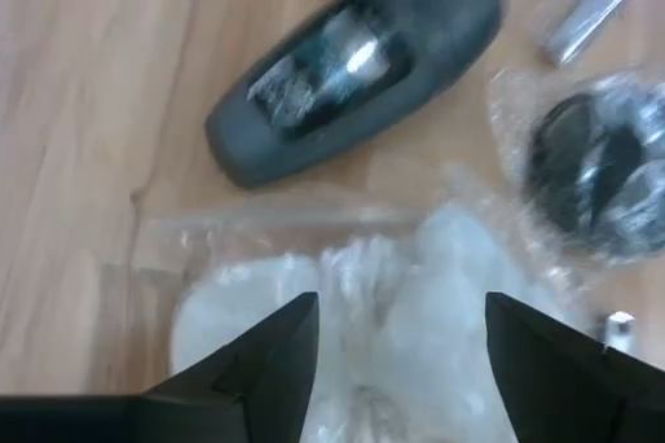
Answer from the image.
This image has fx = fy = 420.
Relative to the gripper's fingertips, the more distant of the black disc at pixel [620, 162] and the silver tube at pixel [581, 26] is the silver tube.
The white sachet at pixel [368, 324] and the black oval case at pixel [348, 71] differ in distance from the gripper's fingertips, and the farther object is the black oval case.
